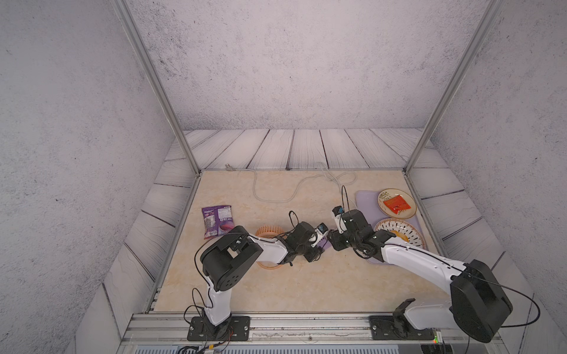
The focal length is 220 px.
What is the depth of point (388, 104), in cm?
98.1
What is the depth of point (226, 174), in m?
1.227
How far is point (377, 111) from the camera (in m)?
1.007
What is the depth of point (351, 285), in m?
0.839
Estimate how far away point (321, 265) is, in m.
0.886
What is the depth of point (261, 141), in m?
1.133
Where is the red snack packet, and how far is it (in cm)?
(397, 203), 105.2 cm
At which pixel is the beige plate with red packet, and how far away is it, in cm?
(396, 202), 106.4 cm
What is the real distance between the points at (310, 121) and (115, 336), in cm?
106.5
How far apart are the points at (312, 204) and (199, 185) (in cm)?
60.3
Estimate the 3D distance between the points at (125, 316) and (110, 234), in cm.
29.8
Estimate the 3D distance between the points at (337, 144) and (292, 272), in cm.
65.4
